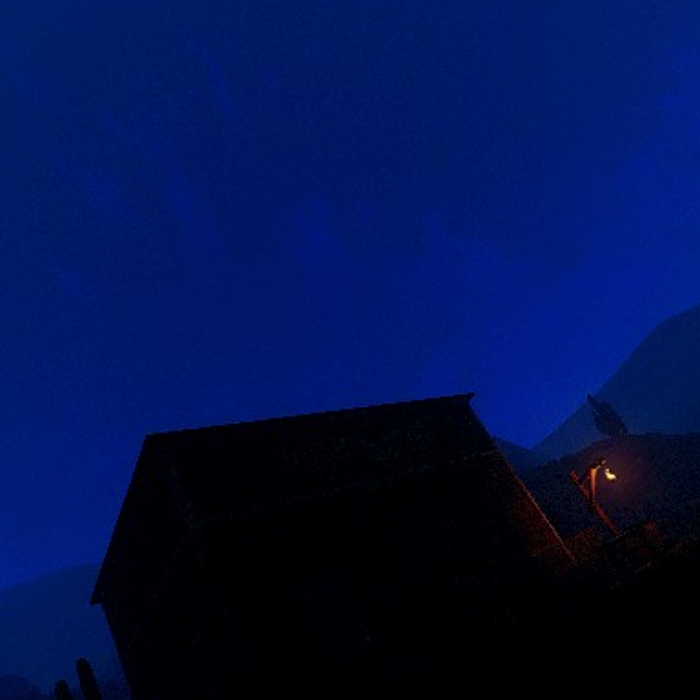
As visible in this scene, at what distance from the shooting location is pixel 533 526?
1593 cm

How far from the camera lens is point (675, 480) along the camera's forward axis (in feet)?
101

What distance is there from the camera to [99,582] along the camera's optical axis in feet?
53.9

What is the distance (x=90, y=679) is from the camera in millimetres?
14596

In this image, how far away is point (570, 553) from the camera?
51.6 ft

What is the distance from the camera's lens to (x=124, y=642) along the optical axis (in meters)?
15.8

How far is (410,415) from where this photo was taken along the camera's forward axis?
17.0 m

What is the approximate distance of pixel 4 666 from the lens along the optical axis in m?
72.8

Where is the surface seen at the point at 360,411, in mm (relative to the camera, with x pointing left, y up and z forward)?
(-341, -1761, 15910)

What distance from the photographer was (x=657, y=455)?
33376 millimetres
